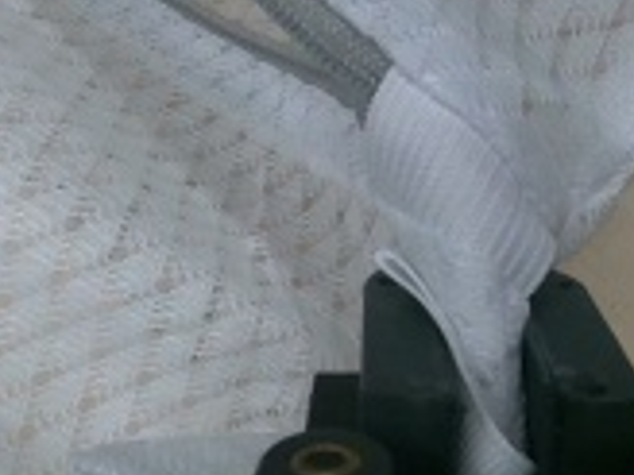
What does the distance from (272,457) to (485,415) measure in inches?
0.97

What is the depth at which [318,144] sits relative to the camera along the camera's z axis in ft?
0.575

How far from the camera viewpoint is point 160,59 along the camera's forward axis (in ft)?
0.609

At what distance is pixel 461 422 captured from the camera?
0.274ft

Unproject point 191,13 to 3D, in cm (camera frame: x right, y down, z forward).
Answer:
(-2.7, -4.8, 18.7)

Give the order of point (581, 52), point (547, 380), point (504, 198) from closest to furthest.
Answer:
point (547, 380)
point (504, 198)
point (581, 52)

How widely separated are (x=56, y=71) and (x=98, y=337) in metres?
0.058

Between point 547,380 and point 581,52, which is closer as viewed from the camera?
point 547,380

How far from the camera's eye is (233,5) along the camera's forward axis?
185mm

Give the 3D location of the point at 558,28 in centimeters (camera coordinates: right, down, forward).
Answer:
(4.8, -4.1, 16.3)

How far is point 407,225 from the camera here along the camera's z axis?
105mm

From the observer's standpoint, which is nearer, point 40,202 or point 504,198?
point 504,198

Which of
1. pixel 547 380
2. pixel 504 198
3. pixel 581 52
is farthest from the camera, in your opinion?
pixel 581 52

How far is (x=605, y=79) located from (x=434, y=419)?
0.345ft

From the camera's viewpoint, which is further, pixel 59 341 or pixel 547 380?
pixel 59 341

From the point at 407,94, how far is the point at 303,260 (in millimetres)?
63

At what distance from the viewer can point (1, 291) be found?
167 millimetres

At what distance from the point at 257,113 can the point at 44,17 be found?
0.051 m

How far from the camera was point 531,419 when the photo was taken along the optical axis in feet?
0.272

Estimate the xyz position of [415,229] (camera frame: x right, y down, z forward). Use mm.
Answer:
(12, -1, 104)

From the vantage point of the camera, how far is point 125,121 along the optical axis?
17.9 cm

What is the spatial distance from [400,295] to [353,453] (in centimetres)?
3.1

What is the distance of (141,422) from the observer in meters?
0.159
